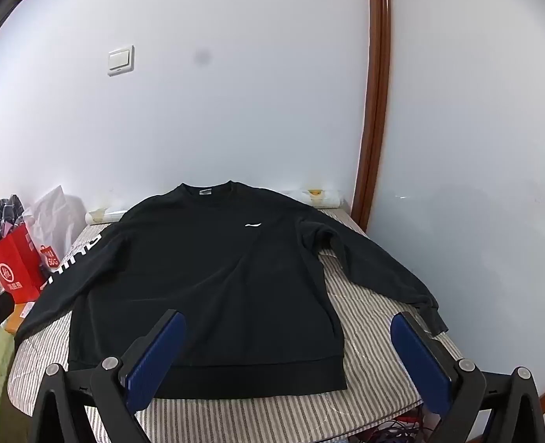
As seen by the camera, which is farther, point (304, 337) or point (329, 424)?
point (304, 337)

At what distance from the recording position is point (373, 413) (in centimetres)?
25.6

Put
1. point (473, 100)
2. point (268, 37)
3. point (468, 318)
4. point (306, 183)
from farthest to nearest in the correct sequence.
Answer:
point (306, 183)
point (268, 37)
point (468, 318)
point (473, 100)

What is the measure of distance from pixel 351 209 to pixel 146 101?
81.5 centimetres

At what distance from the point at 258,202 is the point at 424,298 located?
0.53 m

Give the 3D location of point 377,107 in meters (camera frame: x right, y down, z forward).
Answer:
(0.342, -0.389, 0.693)

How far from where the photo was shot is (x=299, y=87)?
66.2 centimetres

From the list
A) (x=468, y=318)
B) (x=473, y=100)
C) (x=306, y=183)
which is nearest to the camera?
(x=473, y=100)

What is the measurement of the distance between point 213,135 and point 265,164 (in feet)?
0.63

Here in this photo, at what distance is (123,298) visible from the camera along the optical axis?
0.40m

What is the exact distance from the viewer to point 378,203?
80.3 centimetres

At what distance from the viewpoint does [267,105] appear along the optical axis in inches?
26.59

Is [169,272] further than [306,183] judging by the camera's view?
No

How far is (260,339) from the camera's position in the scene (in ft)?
1.18

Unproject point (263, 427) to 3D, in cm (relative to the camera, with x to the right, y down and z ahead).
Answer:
(-1.8, 28.3, 24.5)

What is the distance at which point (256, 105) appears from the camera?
26.38 inches

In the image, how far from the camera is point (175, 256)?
0.54 m

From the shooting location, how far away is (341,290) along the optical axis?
491mm

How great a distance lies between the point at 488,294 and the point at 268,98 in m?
0.78

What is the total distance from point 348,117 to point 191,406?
86.4 centimetres

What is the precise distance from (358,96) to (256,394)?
85.2 cm

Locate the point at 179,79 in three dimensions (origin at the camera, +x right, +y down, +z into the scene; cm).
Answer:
(-27.2, -41.5, 57.9)

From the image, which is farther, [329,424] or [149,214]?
[149,214]
